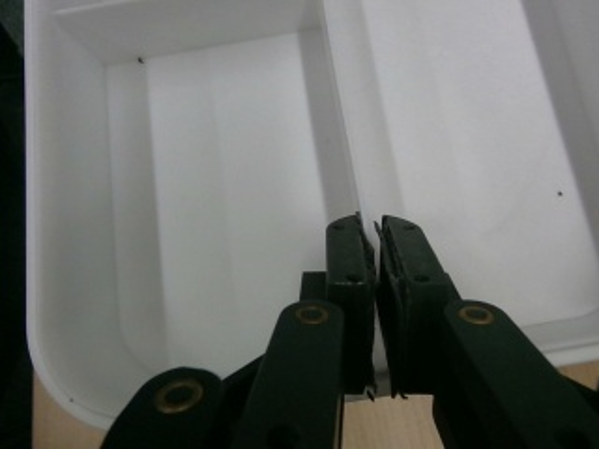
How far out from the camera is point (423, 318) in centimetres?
7.5

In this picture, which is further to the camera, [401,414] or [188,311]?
[401,414]

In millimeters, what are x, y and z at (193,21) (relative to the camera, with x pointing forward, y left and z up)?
(204, 51, 100)

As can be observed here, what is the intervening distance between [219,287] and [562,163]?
0.551ft

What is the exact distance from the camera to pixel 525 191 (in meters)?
0.18

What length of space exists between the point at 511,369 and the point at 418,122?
14.3 cm

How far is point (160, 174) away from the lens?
207 mm

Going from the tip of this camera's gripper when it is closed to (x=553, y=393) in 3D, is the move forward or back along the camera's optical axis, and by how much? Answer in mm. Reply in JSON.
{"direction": "back", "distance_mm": 61}

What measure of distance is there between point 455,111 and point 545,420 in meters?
0.16

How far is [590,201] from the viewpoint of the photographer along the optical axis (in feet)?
0.55

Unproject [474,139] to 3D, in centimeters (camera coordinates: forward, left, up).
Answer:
(18.0, -8.0, 3.9)

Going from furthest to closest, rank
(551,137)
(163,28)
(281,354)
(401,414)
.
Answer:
1. (401,414)
2. (163,28)
3. (551,137)
4. (281,354)

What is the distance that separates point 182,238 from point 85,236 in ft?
0.13

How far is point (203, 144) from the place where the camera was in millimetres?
210

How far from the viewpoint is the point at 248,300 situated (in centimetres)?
19.3

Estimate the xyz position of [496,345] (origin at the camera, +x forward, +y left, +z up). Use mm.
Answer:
(61, -31, -19)

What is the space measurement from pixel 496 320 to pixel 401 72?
0.15 m

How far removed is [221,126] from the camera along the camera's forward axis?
0.21 m

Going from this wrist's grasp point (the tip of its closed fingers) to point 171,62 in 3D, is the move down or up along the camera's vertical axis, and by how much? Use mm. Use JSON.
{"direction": "up", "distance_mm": 93}

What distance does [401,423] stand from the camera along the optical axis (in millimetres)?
268

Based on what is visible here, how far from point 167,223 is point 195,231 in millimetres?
14

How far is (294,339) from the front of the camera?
0.212ft

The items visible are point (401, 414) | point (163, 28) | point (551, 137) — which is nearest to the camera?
point (551, 137)

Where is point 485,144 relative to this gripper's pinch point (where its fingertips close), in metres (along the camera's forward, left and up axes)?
(0.068, -0.066, 0.043)

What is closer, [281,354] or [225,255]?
[281,354]

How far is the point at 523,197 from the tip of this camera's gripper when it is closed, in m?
0.11

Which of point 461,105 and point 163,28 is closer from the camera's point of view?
point 461,105
